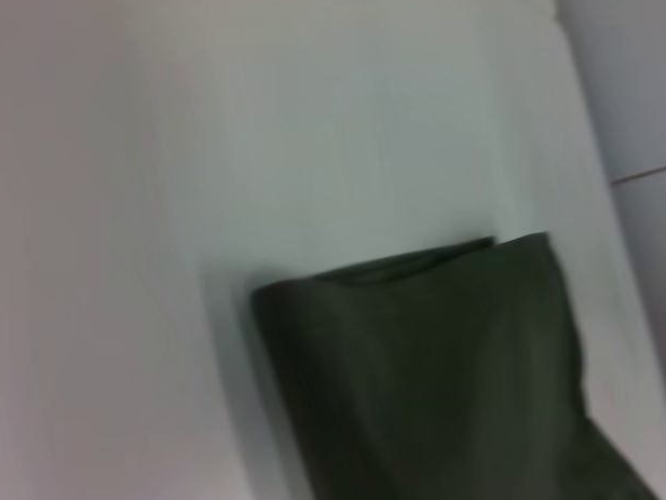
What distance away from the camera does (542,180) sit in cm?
60.5

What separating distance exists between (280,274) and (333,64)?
0.474 feet

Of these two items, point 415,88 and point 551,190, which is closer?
point 415,88

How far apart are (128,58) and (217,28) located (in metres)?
0.06

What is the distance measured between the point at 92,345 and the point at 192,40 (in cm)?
14.8

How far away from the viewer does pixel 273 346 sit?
0.897 ft

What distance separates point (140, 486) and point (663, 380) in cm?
69.1

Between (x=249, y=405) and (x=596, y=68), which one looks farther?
(x=596, y=68)

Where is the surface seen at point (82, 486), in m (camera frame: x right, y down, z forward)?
(-0.077, 0.073, 0.202)

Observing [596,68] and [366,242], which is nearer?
[366,242]

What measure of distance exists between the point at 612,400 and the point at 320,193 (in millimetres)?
405

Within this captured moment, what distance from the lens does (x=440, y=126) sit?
465 mm

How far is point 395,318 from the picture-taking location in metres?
0.32

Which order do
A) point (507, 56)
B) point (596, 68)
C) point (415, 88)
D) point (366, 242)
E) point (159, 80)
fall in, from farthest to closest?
point (596, 68) > point (507, 56) > point (415, 88) > point (366, 242) > point (159, 80)

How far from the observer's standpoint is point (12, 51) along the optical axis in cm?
22.6

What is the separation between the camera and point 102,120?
0.25 m

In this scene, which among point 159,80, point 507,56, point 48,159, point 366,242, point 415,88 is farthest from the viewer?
point 507,56

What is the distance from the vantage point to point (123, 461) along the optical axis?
0.21 meters

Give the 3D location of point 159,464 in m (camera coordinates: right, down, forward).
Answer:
(-0.059, 0.073, 0.224)

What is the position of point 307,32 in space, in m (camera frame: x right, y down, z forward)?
(-0.014, -0.120, 0.365)

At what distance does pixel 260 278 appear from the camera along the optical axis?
28.7cm

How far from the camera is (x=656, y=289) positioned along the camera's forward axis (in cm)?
77.5

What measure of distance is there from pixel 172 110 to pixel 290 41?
0.10 metres
